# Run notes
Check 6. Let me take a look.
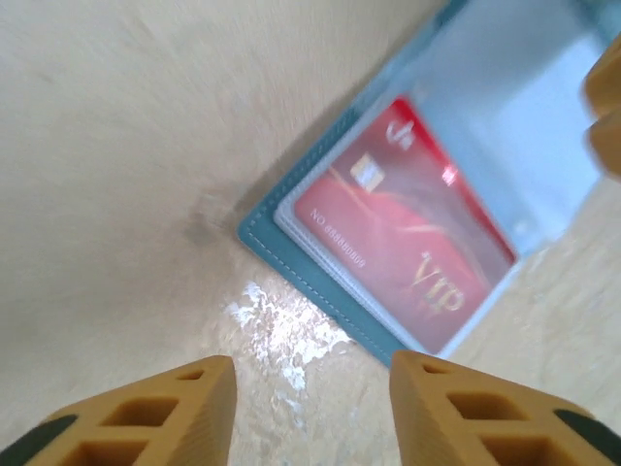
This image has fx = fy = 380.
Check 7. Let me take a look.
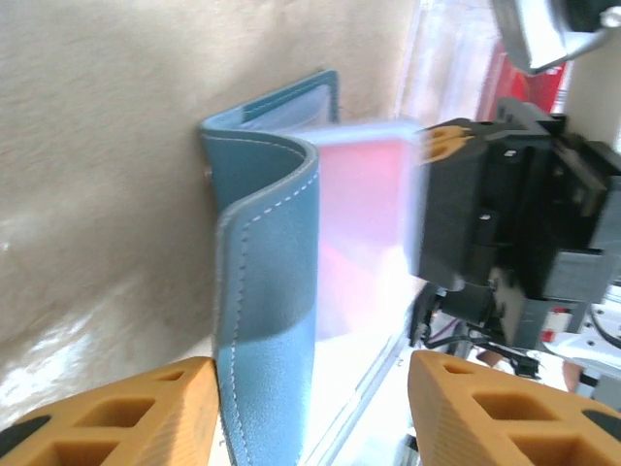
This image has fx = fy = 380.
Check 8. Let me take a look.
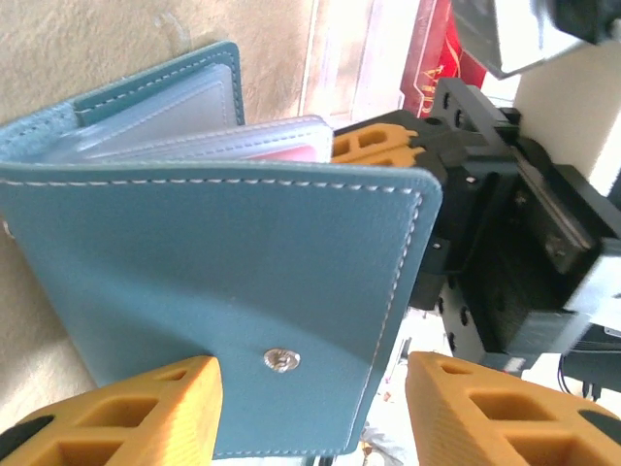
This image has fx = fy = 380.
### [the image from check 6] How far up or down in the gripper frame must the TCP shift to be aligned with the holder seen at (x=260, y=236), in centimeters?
Move 1.5 cm up.

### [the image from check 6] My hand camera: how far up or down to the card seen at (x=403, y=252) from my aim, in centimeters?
Shift 0.6 cm up to line up.

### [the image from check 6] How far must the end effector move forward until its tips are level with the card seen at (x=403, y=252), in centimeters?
4.9 cm or so.

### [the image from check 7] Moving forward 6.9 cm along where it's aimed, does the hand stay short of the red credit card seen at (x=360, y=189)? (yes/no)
No

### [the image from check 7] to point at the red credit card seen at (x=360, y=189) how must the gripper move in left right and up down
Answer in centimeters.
The move is 1.5 cm right and 3.3 cm up.

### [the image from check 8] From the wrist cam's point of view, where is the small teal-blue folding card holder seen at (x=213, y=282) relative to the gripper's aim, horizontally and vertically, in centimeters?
Go 2.0 cm left and 2.9 cm up.

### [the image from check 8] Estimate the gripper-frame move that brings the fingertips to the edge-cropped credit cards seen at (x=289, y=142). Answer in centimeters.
Roughly 0.5 cm left, 5.2 cm up and 1.8 cm forward.

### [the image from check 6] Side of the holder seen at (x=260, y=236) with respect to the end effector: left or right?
My answer: left.

